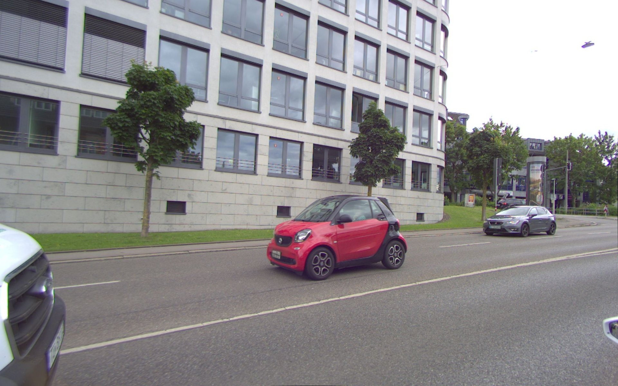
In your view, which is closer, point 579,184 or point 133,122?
point 133,122

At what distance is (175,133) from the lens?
1203 centimetres

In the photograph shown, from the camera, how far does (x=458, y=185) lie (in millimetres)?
49381

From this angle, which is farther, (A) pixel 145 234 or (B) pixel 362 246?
(A) pixel 145 234

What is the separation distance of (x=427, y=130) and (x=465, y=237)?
41.7 feet

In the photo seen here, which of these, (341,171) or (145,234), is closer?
(145,234)

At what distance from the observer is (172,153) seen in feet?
39.5

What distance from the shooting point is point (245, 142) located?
65.1 ft

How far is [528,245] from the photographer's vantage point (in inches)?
401

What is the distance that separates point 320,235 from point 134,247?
20.6 feet

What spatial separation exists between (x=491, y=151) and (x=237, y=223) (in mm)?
17133

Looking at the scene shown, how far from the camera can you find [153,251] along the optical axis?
353 inches

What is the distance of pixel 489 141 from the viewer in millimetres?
21206

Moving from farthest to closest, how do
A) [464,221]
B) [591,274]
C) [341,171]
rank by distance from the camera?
[464,221] → [341,171] → [591,274]

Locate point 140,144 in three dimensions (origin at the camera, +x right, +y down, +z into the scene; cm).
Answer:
(-734, -210, 1358)

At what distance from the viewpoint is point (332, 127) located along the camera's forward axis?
61.7 feet

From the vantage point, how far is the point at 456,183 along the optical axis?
162 feet

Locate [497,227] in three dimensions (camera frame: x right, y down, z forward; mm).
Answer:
(9045, 1524, 15395)

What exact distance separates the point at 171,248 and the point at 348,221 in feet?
18.8

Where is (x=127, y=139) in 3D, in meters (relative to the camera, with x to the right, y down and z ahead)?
(-6.45, -1.88, 11.13)

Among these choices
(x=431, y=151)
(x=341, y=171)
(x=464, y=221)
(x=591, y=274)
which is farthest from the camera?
(x=431, y=151)

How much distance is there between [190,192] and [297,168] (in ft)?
19.3

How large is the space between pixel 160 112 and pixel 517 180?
66561mm
